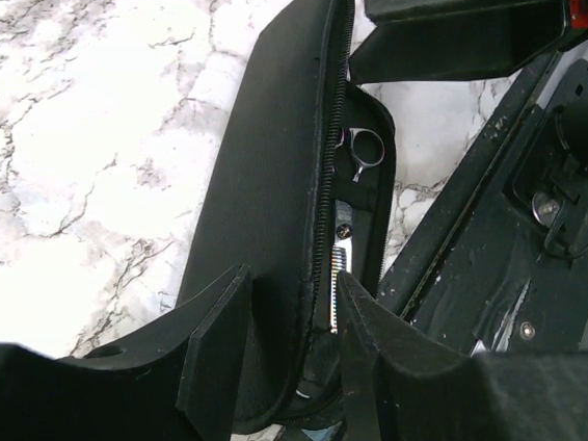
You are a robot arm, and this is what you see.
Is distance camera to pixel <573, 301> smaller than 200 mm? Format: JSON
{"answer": false}
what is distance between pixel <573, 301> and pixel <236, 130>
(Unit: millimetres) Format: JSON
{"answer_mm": 275}
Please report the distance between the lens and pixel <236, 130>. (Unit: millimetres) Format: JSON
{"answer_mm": 213}
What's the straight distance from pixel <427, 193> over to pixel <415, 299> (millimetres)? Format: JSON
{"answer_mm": 74}
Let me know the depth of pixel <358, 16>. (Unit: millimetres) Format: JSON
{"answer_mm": 309}
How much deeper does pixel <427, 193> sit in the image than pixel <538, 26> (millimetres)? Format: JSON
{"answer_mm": 112}
